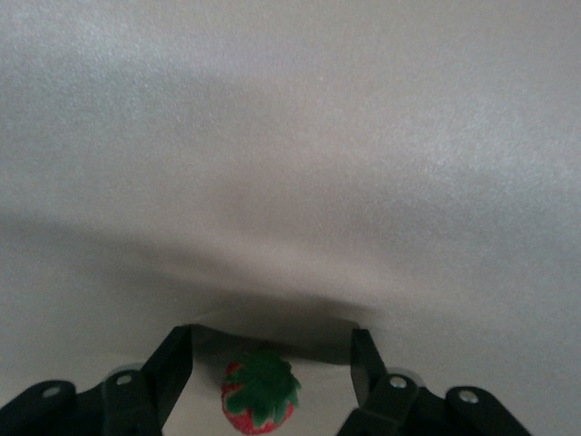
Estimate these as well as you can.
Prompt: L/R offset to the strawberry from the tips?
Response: It's 0.2 cm left.

